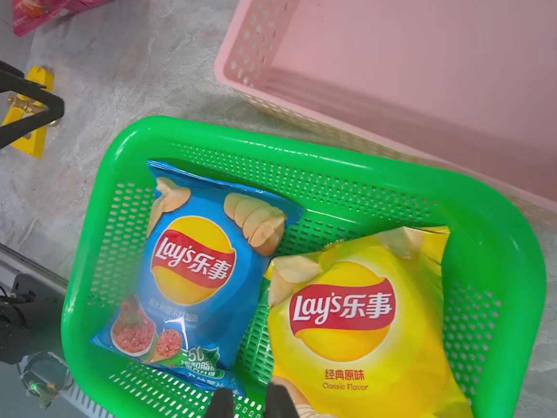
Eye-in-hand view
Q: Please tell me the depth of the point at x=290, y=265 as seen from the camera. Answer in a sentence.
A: From where the picture was taken, the point at x=290, y=265 is about 28.4cm away.
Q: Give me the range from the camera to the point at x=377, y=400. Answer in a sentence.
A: The point at x=377, y=400 has a depth from the camera of 21.8cm.
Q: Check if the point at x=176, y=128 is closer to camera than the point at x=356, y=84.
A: yes
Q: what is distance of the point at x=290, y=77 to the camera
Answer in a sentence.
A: In camera coordinates, the point at x=290, y=77 has a depth of 37.7cm.
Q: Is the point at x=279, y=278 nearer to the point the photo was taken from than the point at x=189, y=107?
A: yes
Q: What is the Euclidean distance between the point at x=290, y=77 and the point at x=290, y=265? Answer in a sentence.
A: Taking depth into account, the point at x=290, y=77 and the point at x=290, y=265 are 21.0cm apart.
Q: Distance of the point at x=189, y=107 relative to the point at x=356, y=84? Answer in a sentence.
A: The 3D distance between the point at x=356, y=84 and the point at x=189, y=107 comes to 21.2cm.
